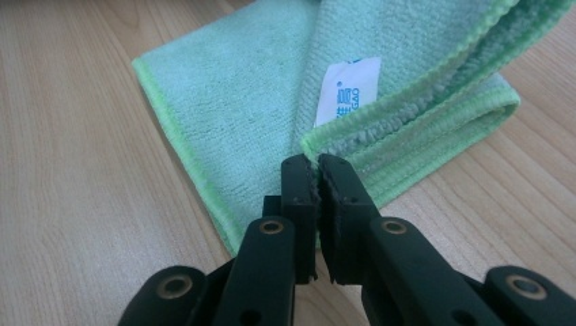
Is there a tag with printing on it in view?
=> Yes, there is a printed tag.
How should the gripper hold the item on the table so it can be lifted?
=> Pinch a folded edge firmly.
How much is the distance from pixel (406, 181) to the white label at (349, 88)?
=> 3.7 cm.
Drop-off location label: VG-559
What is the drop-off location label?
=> The drop-off location label is VG-559.
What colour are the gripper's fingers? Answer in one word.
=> Black
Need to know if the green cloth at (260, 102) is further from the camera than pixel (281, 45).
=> No.
